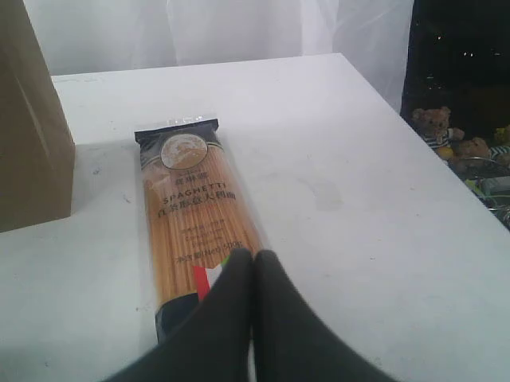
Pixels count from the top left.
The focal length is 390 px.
To grasp the spaghetti packet, the jaws have to slide left.
Along where the gripper points, the separation between its tips and the spaghetti packet is 20.2 centimeters.
